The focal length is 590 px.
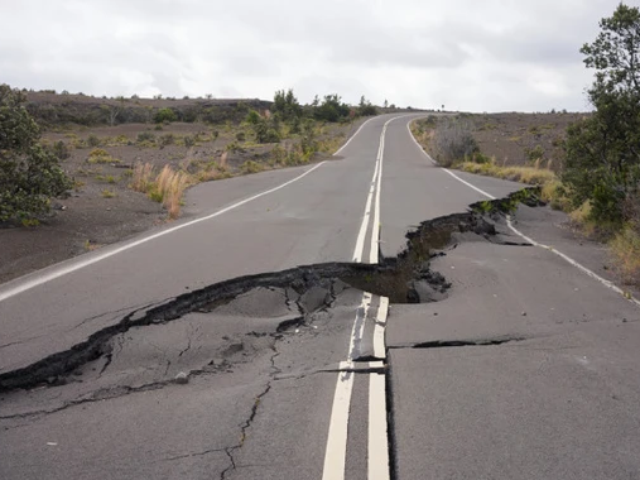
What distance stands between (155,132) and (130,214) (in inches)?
1377

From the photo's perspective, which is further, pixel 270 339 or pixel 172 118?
pixel 172 118

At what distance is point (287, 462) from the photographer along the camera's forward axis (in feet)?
11.5

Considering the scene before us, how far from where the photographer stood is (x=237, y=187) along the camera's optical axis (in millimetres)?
19859

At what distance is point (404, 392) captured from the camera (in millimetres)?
4505

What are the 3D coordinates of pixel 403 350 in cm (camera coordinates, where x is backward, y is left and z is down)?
(-542, -76, 101)

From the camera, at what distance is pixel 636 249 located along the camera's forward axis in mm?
9389

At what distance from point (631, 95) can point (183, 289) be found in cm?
1095

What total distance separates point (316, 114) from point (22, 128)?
66305 millimetres

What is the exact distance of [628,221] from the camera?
1130 centimetres

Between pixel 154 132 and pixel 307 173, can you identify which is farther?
pixel 154 132

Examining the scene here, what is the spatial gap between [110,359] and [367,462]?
8.47 feet

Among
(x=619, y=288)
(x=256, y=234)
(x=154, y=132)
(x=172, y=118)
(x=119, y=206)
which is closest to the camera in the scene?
(x=619, y=288)

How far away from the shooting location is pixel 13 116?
10844mm

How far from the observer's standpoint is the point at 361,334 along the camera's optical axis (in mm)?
5899

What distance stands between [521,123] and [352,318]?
194 feet

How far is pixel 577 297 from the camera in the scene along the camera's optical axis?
745 centimetres

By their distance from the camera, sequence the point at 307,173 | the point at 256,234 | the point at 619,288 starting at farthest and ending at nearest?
1. the point at 307,173
2. the point at 256,234
3. the point at 619,288

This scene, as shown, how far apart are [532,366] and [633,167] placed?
8313 millimetres

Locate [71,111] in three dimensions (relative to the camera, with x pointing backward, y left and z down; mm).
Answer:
(-50308, 21248, -10945)

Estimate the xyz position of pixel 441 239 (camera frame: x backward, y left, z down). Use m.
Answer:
(-11.54, -2.35, -0.01)

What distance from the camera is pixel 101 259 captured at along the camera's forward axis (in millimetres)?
8343

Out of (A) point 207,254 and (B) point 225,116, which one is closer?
(A) point 207,254
